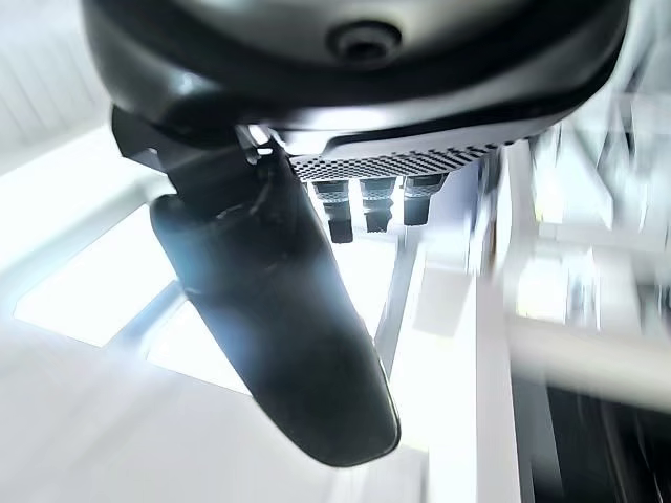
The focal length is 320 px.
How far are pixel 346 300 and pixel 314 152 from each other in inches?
1.31

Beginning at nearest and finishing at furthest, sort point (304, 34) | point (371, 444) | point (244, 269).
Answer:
point (304, 34) → point (244, 269) → point (371, 444)

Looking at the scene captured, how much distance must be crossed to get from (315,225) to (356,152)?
0.058 ft

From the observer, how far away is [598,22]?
4.0 centimetres

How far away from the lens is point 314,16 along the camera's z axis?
1.61 inches

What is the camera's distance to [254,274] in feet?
0.213

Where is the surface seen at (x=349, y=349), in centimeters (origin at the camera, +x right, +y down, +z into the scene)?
(0.3, 2.0, 7.3)

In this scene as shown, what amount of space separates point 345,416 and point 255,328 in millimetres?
36

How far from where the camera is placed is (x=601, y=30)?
0.134ft

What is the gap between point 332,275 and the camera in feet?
0.235

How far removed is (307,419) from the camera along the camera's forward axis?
0.082 meters

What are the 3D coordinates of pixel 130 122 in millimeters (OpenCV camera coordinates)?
(-34, -24, 53)

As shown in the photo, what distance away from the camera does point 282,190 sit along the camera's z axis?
0.207 ft

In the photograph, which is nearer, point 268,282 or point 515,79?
point 515,79

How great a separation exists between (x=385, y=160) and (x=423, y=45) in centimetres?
3.3

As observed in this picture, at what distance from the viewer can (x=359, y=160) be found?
7.5 cm

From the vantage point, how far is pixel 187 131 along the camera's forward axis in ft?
0.178

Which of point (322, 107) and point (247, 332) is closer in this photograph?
point (322, 107)

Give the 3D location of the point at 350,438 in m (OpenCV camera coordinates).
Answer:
(0.004, 0.049, 0.087)

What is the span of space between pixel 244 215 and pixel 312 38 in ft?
0.104

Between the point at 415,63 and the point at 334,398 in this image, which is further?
the point at 334,398

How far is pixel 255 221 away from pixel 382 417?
2.50 inches

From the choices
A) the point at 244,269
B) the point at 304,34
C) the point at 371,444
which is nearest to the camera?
the point at 304,34
